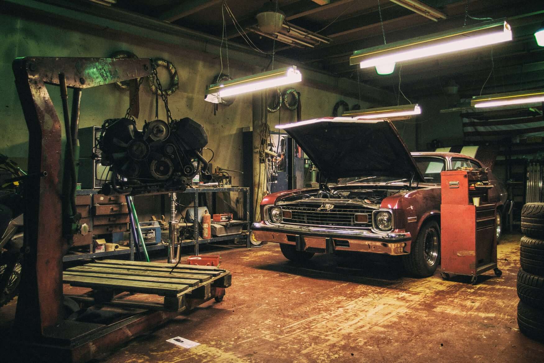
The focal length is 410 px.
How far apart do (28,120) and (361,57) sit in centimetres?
380

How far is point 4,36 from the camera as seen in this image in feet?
17.8

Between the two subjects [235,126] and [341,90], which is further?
[341,90]

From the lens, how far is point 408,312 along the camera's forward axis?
355 cm

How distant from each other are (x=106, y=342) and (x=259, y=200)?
5581 millimetres

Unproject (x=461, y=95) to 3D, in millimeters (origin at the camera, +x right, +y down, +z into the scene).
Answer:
(5999, -2731, 12883)

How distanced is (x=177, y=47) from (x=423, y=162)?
4.74 meters

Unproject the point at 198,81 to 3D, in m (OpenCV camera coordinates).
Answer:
(-1.40, -1.90, 7.72)

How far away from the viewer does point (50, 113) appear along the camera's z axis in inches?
101

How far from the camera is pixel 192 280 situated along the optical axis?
3396mm

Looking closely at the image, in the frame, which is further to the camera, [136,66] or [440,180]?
[440,180]

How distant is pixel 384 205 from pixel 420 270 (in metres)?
0.98

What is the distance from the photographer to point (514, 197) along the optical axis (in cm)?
1025

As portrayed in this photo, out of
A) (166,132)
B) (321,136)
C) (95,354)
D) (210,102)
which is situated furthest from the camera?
(210,102)

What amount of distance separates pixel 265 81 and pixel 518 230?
7111 millimetres

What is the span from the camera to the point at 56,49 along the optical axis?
5938mm

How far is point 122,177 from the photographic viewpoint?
3045mm

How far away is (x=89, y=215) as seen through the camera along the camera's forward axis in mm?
5262

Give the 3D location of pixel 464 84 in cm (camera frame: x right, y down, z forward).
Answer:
(594, -298, 1254)

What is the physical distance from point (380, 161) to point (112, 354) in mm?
3724

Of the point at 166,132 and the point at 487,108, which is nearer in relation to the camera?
the point at 166,132

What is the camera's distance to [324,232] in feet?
15.1

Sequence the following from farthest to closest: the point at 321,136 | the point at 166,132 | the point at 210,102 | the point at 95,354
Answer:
the point at 210,102 → the point at 321,136 → the point at 166,132 → the point at 95,354
